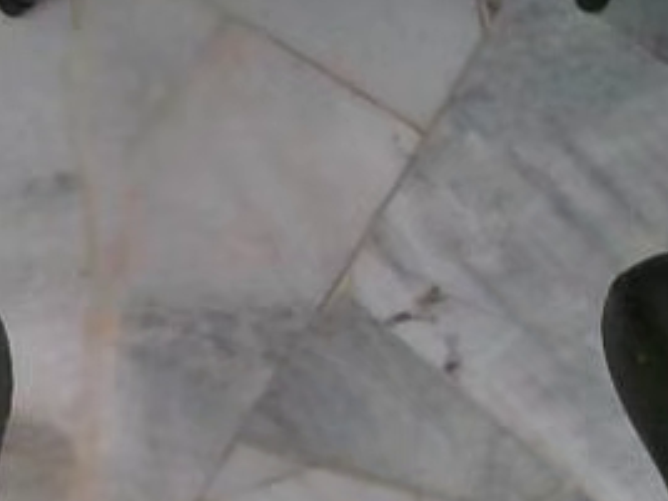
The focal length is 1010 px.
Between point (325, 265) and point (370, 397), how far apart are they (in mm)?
94

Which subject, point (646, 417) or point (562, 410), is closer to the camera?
point (646, 417)

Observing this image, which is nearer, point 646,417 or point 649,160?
point 646,417

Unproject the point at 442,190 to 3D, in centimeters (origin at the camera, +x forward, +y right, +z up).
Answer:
(72.3, 7.3, 4.0)

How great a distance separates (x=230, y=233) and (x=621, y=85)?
306mm

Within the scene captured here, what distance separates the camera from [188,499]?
64.4 centimetres

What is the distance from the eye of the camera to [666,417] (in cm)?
9.5

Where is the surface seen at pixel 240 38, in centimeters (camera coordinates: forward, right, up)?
(71.4, -6.7, 14.8)

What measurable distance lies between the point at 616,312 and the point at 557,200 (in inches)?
25.46

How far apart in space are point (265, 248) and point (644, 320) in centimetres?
59.4

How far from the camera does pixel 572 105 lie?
2.481 ft

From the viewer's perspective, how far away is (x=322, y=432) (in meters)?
0.671

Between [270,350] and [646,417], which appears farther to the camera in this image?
[270,350]

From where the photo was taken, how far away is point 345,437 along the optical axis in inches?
26.50

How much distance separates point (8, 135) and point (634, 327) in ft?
2.051

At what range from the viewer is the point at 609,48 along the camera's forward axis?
2.531 ft

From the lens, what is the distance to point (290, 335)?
0.680 metres

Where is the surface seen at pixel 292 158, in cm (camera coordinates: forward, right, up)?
(70.5, -3.0, 6.3)

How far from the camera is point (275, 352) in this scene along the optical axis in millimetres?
675

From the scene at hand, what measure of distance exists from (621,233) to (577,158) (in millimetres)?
61

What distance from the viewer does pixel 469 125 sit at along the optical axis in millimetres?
736
